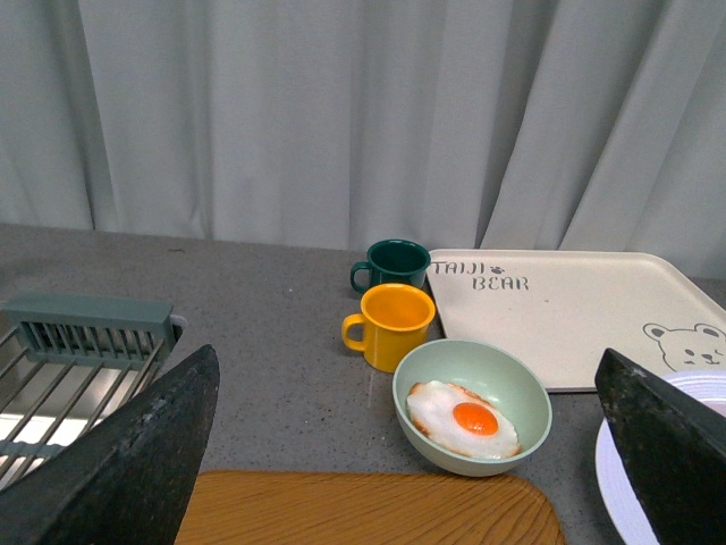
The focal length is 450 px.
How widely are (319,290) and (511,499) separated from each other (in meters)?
0.34

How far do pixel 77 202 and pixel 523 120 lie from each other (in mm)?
642

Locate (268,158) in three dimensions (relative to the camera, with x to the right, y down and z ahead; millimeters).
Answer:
(-127, -163, 609)

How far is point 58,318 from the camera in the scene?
52.0 cm

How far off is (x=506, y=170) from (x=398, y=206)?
15.2cm

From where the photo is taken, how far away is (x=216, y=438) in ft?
1.30

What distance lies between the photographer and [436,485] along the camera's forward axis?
1.167 ft

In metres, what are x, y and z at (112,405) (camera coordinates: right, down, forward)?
(-0.263, 0.133, 0.473)

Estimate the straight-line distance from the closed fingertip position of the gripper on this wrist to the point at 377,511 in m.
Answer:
0.28

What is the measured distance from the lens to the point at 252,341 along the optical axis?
1.665 ft

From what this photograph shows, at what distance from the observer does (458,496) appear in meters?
0.35

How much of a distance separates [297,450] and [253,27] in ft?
1.52

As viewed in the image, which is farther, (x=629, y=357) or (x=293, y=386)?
(x=629, y=357)

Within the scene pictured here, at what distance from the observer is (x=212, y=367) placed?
0.10 meters

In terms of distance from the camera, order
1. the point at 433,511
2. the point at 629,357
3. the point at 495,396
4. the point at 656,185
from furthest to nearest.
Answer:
the point at 656,185
the point at 629,357
the point at 495,396
the point at 433,511

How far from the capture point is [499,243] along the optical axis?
2.197 ft

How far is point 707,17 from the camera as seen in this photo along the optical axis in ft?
1.61

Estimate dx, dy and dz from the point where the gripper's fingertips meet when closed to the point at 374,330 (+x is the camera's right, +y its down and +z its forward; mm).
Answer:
(2, 32, 343)

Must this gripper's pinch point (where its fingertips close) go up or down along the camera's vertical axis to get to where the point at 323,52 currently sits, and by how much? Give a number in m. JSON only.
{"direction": "up", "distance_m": 0.285}

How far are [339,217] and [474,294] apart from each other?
0.22 metres

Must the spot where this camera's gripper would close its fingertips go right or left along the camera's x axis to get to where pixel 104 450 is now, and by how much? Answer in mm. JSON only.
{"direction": "left", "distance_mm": 49}

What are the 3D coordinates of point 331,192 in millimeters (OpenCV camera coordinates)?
(-43, -121, 632)

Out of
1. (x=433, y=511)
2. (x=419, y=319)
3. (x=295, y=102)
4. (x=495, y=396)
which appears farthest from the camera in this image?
(x=295, y=102)

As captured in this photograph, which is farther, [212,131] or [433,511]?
[212,131]

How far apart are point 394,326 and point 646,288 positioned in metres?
0.39

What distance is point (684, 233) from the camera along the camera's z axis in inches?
25.62
